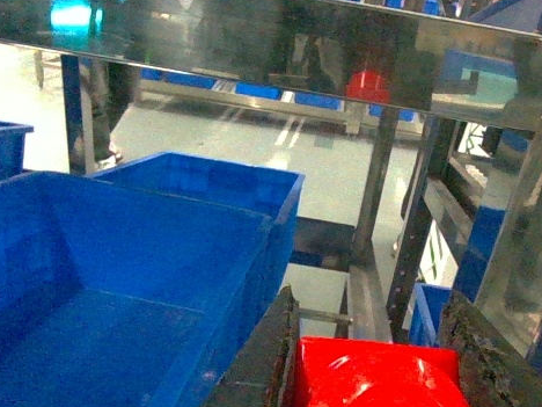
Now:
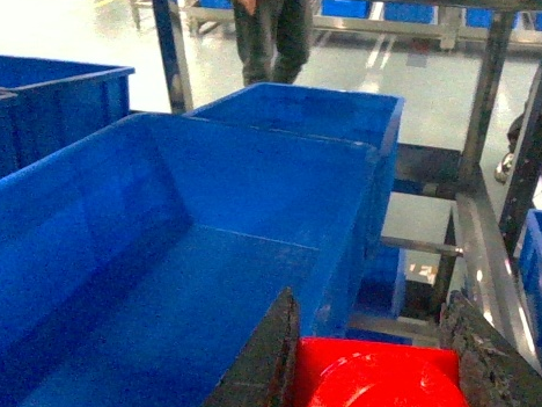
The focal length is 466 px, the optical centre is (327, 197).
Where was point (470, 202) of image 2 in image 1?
[362, 274]
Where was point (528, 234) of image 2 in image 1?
[416, 307]
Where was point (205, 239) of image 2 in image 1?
[93, 303]
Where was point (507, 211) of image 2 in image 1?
[396, 284]
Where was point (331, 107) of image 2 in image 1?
[235, 179]
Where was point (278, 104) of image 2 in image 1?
[183, 174]
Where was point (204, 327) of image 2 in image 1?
[82, 393]
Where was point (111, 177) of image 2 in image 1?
out of view
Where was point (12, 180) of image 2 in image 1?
out of view
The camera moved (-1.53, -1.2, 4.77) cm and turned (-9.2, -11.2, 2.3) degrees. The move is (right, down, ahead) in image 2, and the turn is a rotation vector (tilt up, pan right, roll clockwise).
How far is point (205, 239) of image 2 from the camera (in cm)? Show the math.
In image 1: (93, 303)
Lens distortion: small
With the camera's turn undone = (93, 303) rotated by (9.2, 11.2, -2.3) degrees = (205, 228)
Parallax in y = 228 - 239 = -11 px
Pixels from centre = 228 - 197 = 31 px
Depth = (focal length * move down - pixels from centre * move ahead) / parallax = (466 * (-1.2) - 31 * 4.77) / (-11) = (-559.2 - 147.87) / (-11) = -707.07 / (-11) = 64.3 cm
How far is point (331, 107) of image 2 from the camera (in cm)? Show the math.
In image 1: (235, 179)
Lens distortion: small
With the camera's turn undone = (235, 179) rotated by (9.2, 11.2, -2.3) degrees = (324, 106)
Parallax in x = 324 - 331 = -7 px, too small to triangulate
Estimated depth ~ 103.2 cm
